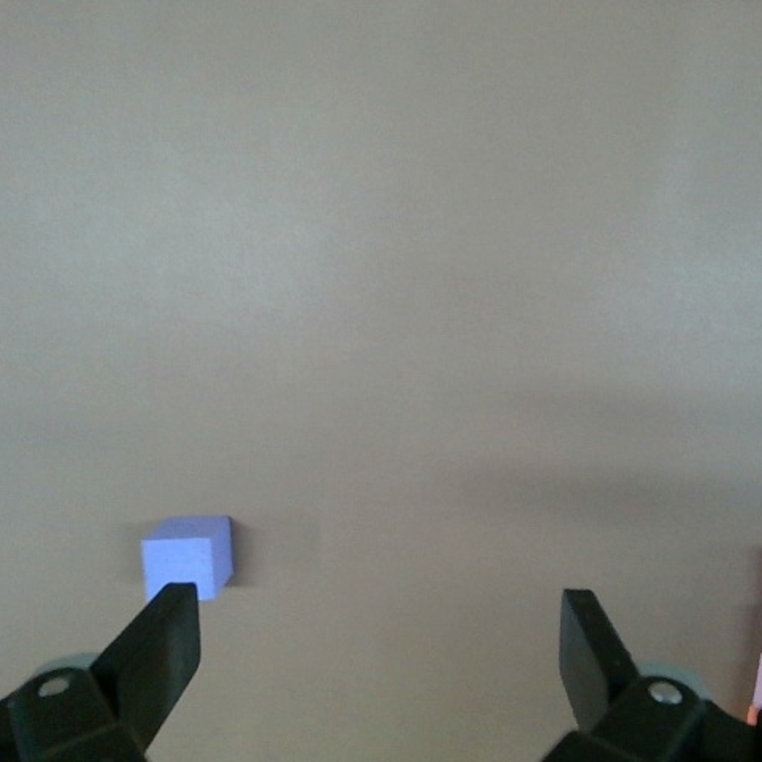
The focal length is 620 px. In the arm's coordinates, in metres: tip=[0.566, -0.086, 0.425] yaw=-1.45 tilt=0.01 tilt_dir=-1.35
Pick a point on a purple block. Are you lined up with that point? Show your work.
Purple block: pixel (188, 559)
Spot straight below the gripper: (403, 414)
Error right in the image ~ -0.194 m
Error up in the image ~ -0.122 m
Image right, in the arm's axes = (cos(yaw), sin(yaw)) = (cos(-1.45), sin(-1.45)) = (0.121, -0.993)
Image up, in the arm's axes = (-sin(yaw), cos(yaw)) = (0.993, 0.121)
Move = error right * image right + error up * image up = -0.194 * (0.121, -0.993) + (-0.122) * (0.993, 0.121) = (-0.145, 0.178) m
Goal = tip + move = (0.566, -0.086) + (-0.145, 0.178) = (0.421, 0.092) m
Length of the move = sqrt((-0.145)**2 + 0.178**2) = 0.230 m
Lined up (within 0.02 m)? 0.230 >= 0.02, so no
